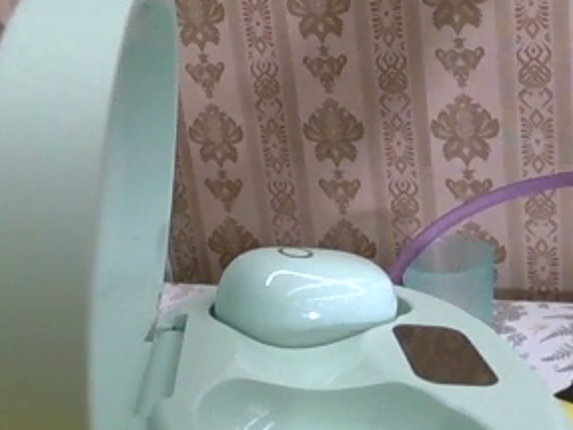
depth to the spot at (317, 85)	81.6 centimeters
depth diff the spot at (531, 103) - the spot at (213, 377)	65.2 centimeters
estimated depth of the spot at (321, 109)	82.4 centimeters
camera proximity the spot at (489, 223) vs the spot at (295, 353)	the spot at (295, 353)
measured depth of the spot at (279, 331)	9.1 centimeters
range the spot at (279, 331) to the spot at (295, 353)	0.4 centimeters
